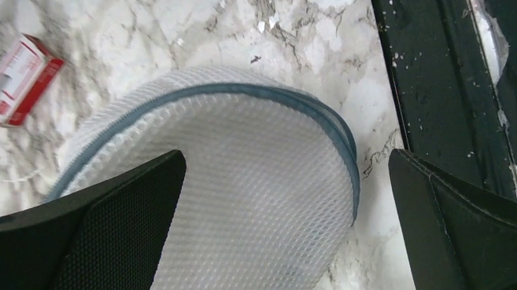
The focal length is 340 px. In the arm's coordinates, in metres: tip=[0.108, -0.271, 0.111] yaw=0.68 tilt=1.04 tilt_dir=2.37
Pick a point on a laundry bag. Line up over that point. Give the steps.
Laundry bag: at (266, 212)
Spot straight below the gripper: (304, 159)
Gap right in the picture: about -0.021 m
Gap up in the picture: about -0.029 m
Picture right, in the arm's axes = (cos(yaw), sin(yaw)) = (cos(0.68), sin(0.68)) = (0.778, 0.629)
Picture up, in the arm's axes = (-sin(yaw), cos(yaw)) = (-0.629, 0.778)
Move = gap right * picture right + gap up * picture up = -0.021 * (0.778, 0.629) + (-0.029) * (-0.629, 0.778) = (0.002, -0.036) m
Target = tip + move = (0.108, -0.271) + (0.002, -0.036) = (0.110, -0.307) m
Length of the move = sqrt(0.002^2 + (-0.036)^2) = 0.036 m
Lined up before the move (within 0.02 m)? 0.036 >= 0.02, so no
